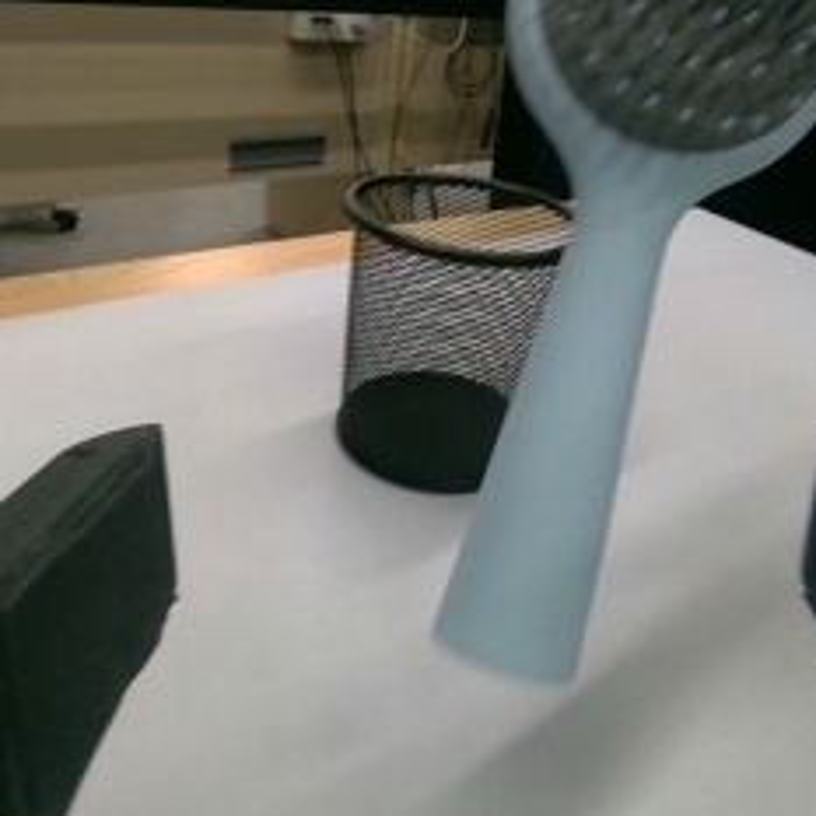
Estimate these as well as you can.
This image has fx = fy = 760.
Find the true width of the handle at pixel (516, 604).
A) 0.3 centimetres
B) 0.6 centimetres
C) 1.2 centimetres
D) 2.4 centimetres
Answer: D) 2.4 centimetres
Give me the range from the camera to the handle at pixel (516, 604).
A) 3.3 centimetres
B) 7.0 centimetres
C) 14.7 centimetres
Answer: C) 14.7 centimetres
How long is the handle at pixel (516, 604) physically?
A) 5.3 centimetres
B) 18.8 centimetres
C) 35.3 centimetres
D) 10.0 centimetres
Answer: D) 10.0 centimetres
